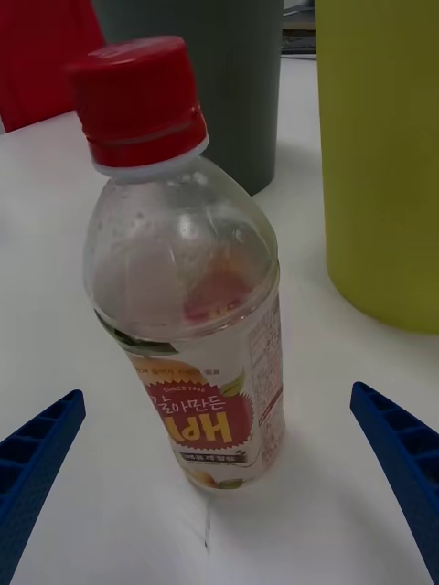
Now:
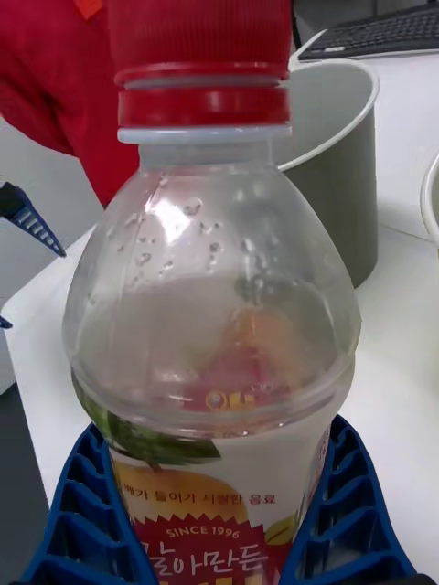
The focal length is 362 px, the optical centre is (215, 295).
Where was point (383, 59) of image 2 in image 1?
[312, 61]
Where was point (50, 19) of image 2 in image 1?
out of view
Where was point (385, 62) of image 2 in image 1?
[313, 63]
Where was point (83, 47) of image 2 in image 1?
out of view
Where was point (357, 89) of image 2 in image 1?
out of view
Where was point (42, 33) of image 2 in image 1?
out of view
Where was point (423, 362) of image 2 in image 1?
[297, 254]
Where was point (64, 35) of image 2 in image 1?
out of view
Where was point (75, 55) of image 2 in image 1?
out of view
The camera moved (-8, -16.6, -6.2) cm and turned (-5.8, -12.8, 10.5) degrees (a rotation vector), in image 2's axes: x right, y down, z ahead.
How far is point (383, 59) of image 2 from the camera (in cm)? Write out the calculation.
Same point in image 1: (312, 61)
Lens distortion: small
Corrected for the turn = (312, 61) rotated by (5.8, 12.8, -10.5) degrees = (360, -42)
Disparity in y = -42 - 59 = -101 px
Pixels from centre = -42 - 295 = -337 px
Depth = (focal length · move down - pixels from centre · move ahead) / disparity = (362 · (-16.6) - (-337) · (-6.2)) / (-101) = (-6009.2 - 2089.4) / (-101) = -8098.6 / (-101) = 80.2 cm
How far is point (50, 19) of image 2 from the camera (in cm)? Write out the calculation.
Same point in image 1: out of view, so can't triangulate
Depth by eye ≈ 72.2 cm
